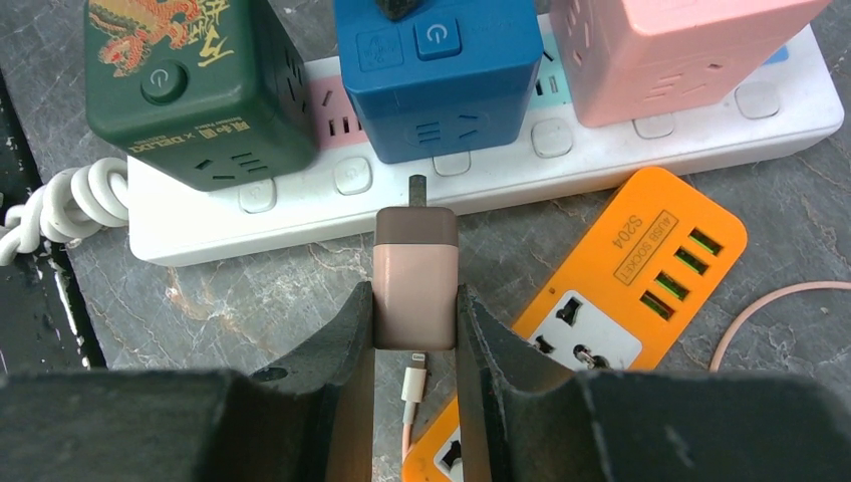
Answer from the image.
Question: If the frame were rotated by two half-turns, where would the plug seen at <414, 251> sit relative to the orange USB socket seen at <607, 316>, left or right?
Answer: left

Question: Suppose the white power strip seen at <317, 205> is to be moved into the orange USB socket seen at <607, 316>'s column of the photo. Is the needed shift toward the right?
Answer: yes

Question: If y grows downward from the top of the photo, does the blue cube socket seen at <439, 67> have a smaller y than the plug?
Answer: yes

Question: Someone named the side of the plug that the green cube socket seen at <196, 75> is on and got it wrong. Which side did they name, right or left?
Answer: right

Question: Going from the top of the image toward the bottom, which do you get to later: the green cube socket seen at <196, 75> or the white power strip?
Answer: the white power strip

